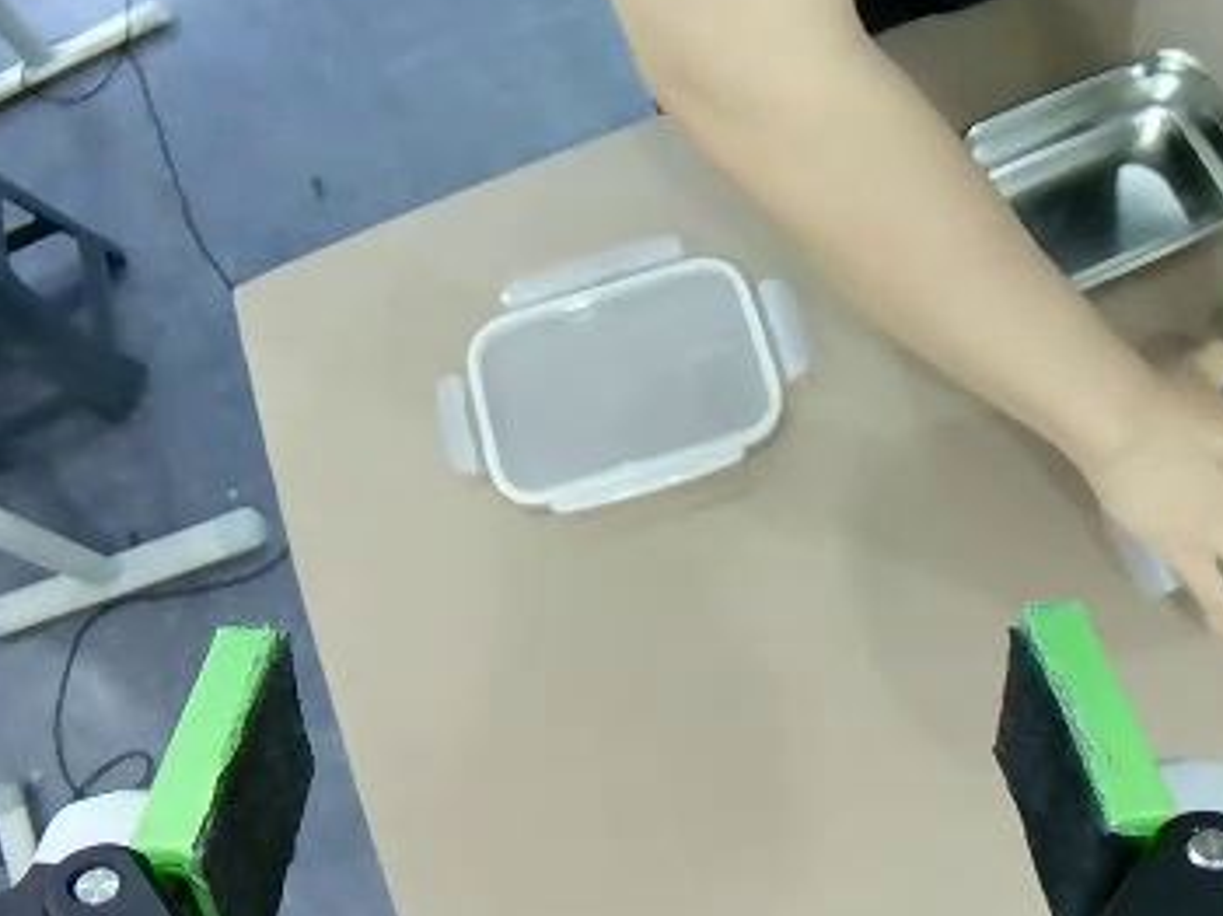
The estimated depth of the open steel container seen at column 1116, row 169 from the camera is 0.814 meters.
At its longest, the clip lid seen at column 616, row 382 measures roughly 0.235 meters.
